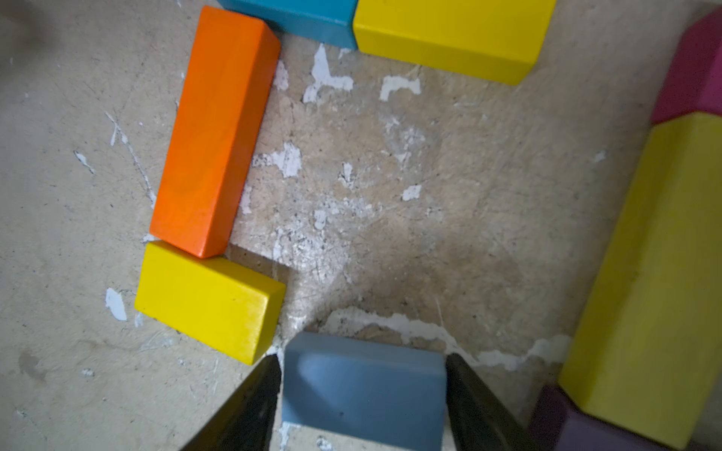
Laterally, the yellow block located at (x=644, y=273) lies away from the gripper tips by 8.5 cm right.
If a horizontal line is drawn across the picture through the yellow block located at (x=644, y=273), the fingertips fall below it.
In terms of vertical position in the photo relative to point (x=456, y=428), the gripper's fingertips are further up.
